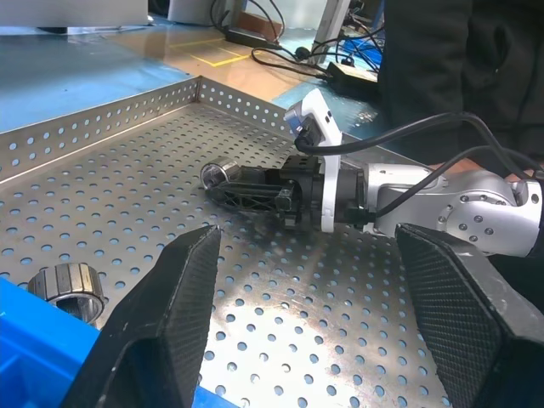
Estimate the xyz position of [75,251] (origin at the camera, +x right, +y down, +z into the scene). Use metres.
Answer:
(-0.133, 0.030, 0.220)

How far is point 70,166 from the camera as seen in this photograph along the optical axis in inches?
11.54

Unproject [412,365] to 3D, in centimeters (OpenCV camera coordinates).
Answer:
(9.0, 10.4, 21.6)

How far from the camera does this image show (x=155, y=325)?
6.1 centimetres

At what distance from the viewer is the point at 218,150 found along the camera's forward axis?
394mm

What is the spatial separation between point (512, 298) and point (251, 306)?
0.177 metres

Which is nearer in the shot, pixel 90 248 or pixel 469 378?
pixel 469 378

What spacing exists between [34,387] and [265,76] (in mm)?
686

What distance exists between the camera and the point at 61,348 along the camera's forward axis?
0.396 ft

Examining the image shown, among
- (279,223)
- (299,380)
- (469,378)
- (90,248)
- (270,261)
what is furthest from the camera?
(279,223)

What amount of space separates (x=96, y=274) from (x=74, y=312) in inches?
0.91

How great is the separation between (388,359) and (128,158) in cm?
28.7

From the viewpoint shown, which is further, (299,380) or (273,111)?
(273,111)

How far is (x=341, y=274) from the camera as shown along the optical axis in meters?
0.271

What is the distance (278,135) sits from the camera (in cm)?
47.7

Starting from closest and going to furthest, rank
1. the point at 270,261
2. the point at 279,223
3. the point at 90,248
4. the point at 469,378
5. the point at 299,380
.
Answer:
the point at 469,378
the point at 299,380
the point at 90,248
the point at 270,261
the point at 279,223

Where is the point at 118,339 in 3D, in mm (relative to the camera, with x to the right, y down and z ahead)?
(-28, 24, 60)

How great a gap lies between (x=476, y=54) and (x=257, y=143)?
0.369 meters

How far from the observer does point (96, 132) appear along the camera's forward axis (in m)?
0.331

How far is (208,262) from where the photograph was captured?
0.307 feet

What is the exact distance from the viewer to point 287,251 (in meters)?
0.281

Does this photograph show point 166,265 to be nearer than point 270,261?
Yes

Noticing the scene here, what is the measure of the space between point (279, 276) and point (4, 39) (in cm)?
55.4
